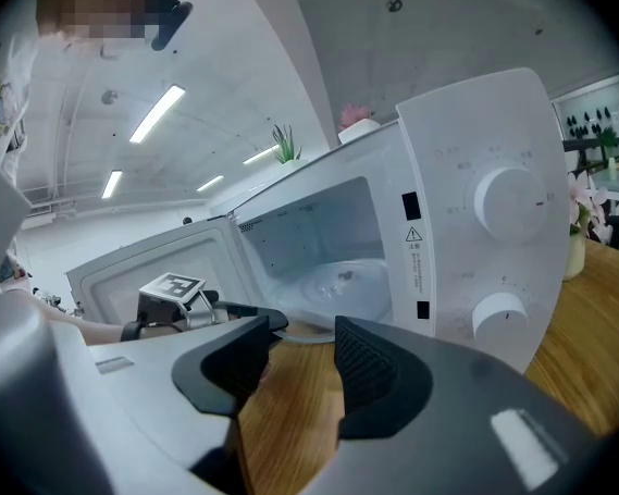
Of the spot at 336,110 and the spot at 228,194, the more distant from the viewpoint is the spot at 228,194.
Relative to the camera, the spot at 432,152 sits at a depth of 8 centimetres.
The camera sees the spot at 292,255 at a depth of 46 centimetres.
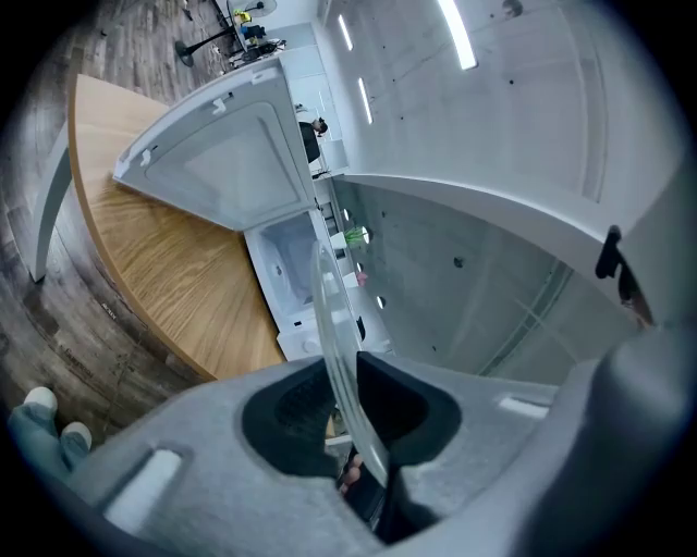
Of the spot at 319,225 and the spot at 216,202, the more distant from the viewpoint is the spot at 319,225.
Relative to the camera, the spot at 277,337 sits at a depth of 44 centimetres.
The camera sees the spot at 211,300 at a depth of 26 centimetres.
